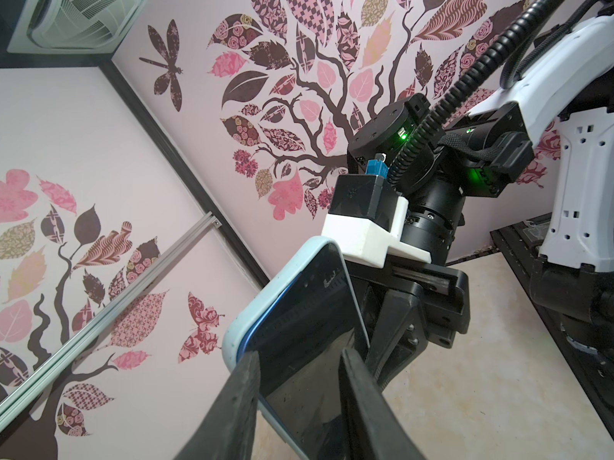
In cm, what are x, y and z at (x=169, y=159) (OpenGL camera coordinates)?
(-45.7, 22.0, -82.5)

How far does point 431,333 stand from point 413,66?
56.4 cm

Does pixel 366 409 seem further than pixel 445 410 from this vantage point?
No

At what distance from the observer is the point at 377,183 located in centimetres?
14.2

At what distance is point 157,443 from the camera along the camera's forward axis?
0.580 m

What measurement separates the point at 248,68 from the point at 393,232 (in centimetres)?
66.5

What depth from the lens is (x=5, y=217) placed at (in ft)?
1.532

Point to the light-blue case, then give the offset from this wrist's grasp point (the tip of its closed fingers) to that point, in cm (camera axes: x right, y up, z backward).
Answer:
(239, 338), offset (-2.1, 0.8, -0.2)

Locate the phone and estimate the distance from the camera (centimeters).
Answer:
(307, 338), 12.6 centimeters

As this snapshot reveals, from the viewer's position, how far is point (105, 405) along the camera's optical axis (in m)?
0.524

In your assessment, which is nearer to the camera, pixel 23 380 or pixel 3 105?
pixel 23 380

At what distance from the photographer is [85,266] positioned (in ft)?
1.821

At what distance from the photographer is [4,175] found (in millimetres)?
481

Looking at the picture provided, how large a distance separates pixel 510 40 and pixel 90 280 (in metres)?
0.751

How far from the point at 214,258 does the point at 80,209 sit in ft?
1.286

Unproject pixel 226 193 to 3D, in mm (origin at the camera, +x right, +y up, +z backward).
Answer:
(-276, 119, -862)

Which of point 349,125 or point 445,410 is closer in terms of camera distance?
point 445,410

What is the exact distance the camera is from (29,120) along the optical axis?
539 millimetres

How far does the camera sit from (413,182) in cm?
21.7
